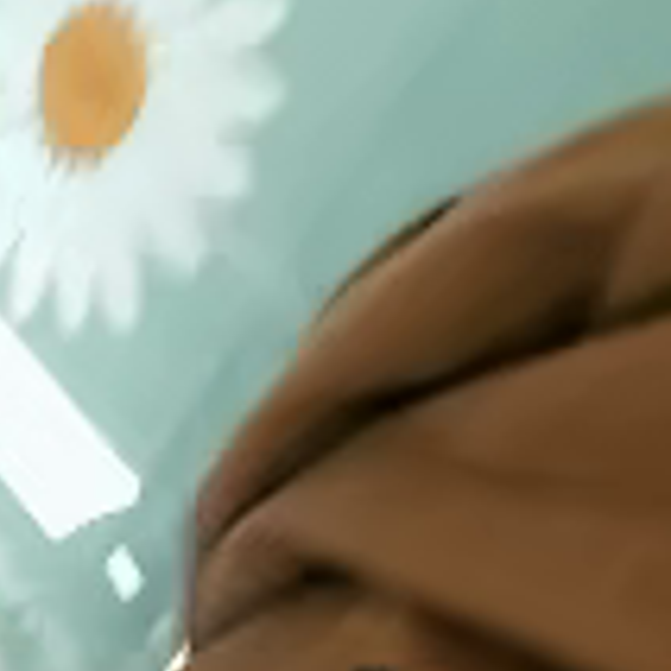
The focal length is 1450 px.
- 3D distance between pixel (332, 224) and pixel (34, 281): 10.0cm
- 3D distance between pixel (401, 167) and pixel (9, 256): 12.9cm
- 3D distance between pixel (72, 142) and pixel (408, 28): 10.5cm
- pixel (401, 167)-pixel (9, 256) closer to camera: pixel (401, 167)
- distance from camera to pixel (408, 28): 33.1cm
